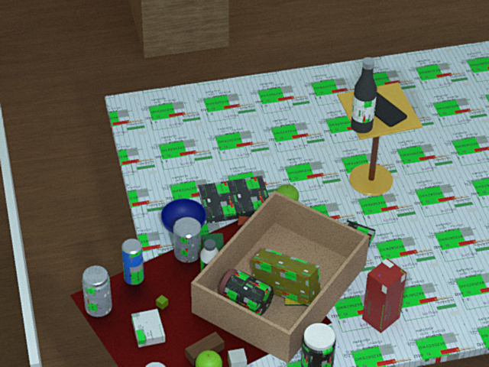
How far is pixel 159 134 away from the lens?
3930 mm

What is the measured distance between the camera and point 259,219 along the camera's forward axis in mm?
3570

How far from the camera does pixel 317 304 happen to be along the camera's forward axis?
334.6 centimetres

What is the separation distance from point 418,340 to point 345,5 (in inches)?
89.50

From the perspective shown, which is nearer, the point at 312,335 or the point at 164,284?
the point at 312,335

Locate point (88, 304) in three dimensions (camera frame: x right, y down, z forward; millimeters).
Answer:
(-407, 316, 3409)

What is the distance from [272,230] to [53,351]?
3.001ft

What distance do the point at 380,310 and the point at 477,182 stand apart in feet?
2.119

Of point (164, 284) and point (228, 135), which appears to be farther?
point (228, 135)

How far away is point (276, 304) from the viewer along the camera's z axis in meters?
3.471

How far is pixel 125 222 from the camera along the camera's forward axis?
14.797ft

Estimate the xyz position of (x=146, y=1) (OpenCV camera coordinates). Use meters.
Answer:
(-0.370, -0.683, 4.923)

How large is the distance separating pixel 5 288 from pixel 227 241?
101.0 cm

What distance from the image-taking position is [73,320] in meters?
4.207

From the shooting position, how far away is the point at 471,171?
3836mm

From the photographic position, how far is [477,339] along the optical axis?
3.403 meters

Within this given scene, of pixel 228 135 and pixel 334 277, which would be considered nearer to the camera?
pixel 334 277
